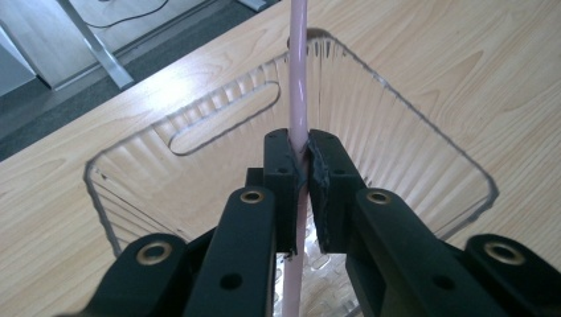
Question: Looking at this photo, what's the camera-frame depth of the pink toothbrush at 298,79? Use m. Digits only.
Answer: 0.099

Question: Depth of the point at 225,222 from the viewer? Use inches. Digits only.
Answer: 2.6

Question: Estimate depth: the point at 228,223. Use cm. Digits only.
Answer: 6.6

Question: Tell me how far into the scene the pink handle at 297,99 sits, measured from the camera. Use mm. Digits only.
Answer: 101

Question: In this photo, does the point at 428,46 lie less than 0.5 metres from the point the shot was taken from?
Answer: yes

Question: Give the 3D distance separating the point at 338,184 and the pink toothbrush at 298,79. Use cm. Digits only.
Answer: 4.0

